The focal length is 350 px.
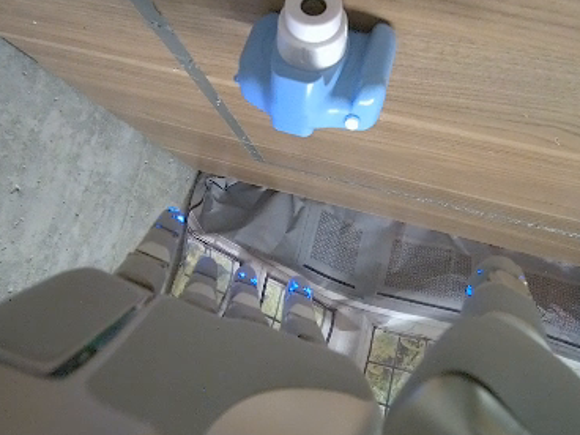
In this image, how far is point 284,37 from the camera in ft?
0.547

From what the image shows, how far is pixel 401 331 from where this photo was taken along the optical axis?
732 millimetres

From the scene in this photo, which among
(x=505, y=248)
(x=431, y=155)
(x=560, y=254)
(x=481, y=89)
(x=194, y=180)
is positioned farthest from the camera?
(x=194, y=180)

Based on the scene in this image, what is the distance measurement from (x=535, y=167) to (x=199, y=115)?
1.168 ft

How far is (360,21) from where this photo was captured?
19.4 cm

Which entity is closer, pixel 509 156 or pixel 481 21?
pixel 481 21

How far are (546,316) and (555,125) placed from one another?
595 mm

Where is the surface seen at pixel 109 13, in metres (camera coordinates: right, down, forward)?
(-0.129, -0.134, 0.257)

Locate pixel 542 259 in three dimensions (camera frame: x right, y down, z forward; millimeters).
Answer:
(539, 84, 745)

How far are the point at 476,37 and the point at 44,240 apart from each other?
0.533 m

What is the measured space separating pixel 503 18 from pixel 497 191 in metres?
0.283

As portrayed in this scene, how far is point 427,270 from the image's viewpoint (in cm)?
74.8

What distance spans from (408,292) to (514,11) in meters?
0.644

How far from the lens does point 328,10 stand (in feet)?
0.533

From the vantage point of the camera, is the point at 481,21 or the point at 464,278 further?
the point at 464,278

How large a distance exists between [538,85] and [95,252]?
615 millimetres

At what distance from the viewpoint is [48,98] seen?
0.438 m

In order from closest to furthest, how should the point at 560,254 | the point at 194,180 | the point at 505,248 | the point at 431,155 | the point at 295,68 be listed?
the point at 295,68 < the point at 431,155 < the point at 560,254 < the point at 505,248 < the point at 194,180

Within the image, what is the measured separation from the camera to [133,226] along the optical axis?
673mm

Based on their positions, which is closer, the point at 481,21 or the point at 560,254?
the point at 481,21

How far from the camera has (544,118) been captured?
23.7 cm

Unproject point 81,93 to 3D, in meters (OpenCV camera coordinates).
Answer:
(-0.284, -0.154, 0.484)

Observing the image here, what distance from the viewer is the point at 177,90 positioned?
368 mm
